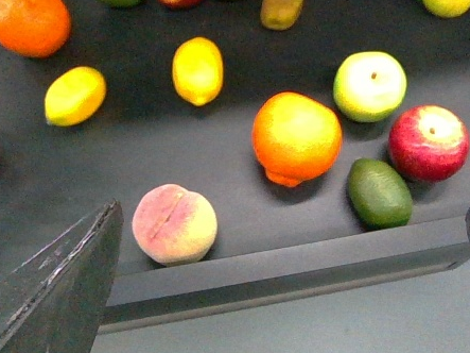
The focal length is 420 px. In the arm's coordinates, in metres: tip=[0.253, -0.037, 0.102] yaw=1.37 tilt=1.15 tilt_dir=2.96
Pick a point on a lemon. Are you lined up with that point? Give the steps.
Lemon: pixel (196, 69)
Where the gripper would land if lowered straight down: below the picture
Error right in the picture ~ -0.090 m
Error up in the picture ~ 0.306 m
Picture right, in the arm's axes = (cos(yaw), sin(yaw)) = (cos(1.37), sin(1.37)) = (0.199, 0.980)
Picture up, in the arm's axes = (-sin(yaw), cos(yaw)) = (-0.980, 0.199)
Move = error right * picture right + error up * picture up = -0.090 * (0.199, 0.980) + 0.306 * (-0.980, 0.199) = (-0.318, -0.027) m
Goal = tip + move = (0.253, -0.037) + (-0.318, -0.027) = (-0.065, -0.064) m
Length of the move = sqrt((-0.318)**2 + (-0.027)**2) = 0.319 m
Lined up (within 0.02 m)? 0.319 >= 0.02, so no
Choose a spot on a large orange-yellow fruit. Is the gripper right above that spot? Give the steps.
Large orange-yellow fruit: pixel (295, 136)
Where the gripper would land if lowered straight down: below the picture
Error right in the picture ~ 0.022 m
Error up in the picture ~ 0.195 m
Picture right, in the arm's axes = (cos(yaw), sin(yaw)) = (cos(1.37), sin(1.37)) = (0.199, 0.980)
Picture up, in the arm's axes = (-sin(yaw), cos(yaw)) = (-0.980, 0.199)
Move = error right * picture right + error up * picture up = 0.022 * (0.199, 0.980) + 0.195 * (-0.980, 0.199) = (-0.187, 0.060) m
Goal = tip + move = (0.253, -0.037) + (-0.187, 0.060) = (0.066, 0.023) m
Length of the move = sqrt((-0.187)**2 + 0.060**2) = 0.196 m
Lined up (within 0.02 m)? 0.196 >= 0.02, so no
